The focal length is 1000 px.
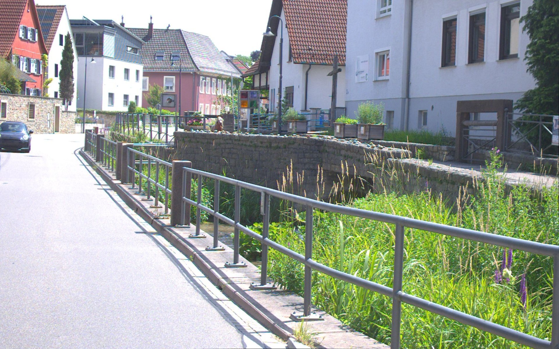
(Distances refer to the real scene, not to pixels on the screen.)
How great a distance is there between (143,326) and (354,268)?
204 cm

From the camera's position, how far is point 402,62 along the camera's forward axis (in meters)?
41.2

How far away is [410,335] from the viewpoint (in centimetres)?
700

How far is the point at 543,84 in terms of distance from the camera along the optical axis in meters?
29.5

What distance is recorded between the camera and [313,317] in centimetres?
805

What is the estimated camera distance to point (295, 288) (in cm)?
1009

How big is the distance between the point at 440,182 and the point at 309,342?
1015 cm

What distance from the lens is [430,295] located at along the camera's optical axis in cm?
741

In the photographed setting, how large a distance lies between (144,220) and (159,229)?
1.65 meters

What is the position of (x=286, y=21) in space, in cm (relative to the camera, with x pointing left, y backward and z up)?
(-57, -6061, 905)

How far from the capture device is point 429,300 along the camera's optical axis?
7372 mm

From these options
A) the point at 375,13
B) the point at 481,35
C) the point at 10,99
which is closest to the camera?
the point at 481,35

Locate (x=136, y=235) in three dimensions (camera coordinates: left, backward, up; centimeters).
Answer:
(232, -1634, -105)

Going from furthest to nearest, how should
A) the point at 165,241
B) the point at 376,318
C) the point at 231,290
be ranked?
the point at 165,241, the point at 231,290, the point at 376,318

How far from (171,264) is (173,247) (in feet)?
6.48

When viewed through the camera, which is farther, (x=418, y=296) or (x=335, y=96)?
(x=335, y=96)

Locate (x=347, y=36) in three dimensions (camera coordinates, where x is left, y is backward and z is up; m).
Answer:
(-3.86, -55.42, 7.44)

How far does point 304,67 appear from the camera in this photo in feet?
184

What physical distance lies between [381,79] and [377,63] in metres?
0.89

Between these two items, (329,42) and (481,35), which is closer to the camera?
(481,35)

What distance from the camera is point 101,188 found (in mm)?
27045

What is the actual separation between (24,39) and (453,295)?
7468cm

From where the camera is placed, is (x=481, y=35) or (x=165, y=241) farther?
(x=481, y=35)
